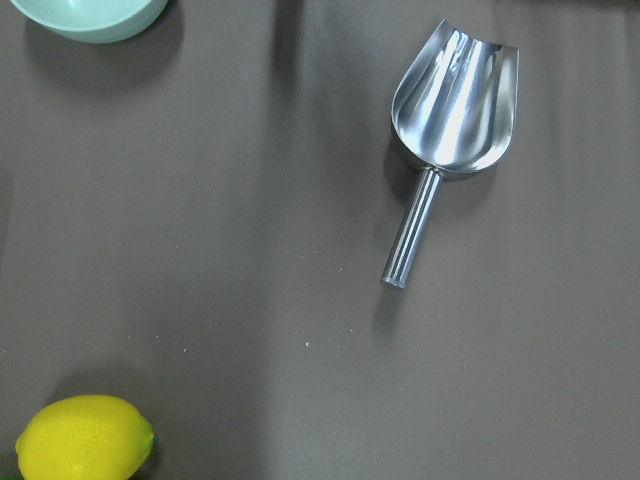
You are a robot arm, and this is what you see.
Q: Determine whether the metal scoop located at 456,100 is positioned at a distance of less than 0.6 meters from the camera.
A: Yes.
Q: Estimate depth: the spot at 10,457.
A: Approx. 35.3 centimeters.
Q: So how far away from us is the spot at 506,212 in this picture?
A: Approx. 38.7 centimeters.
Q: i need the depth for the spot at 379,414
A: Approx. 36.4 centimeters.
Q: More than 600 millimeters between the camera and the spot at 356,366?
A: No.
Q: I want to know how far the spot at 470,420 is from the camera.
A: Approx. 36.6 centimeters.
